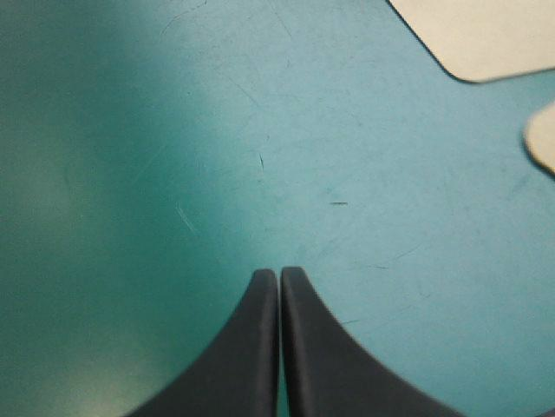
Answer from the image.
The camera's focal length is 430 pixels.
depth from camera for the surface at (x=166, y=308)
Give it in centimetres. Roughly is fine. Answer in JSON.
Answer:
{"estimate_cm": 21}
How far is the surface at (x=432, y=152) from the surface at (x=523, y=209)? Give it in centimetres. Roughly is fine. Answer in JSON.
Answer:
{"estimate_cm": 5}
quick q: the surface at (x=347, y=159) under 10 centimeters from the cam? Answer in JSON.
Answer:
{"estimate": false}
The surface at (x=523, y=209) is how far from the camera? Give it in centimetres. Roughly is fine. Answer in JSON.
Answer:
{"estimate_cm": 21}
